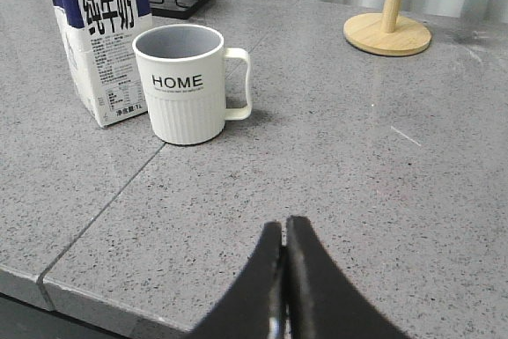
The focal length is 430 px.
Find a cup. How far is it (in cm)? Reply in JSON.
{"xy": [190, 121], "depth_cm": 41.4}
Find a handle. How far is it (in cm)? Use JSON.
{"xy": [231, 53], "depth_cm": 41.4}
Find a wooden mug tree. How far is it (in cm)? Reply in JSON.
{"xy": [382, 33], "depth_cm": 63.2}
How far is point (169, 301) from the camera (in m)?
0.295
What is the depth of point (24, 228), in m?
0.344
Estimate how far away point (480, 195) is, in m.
0.384
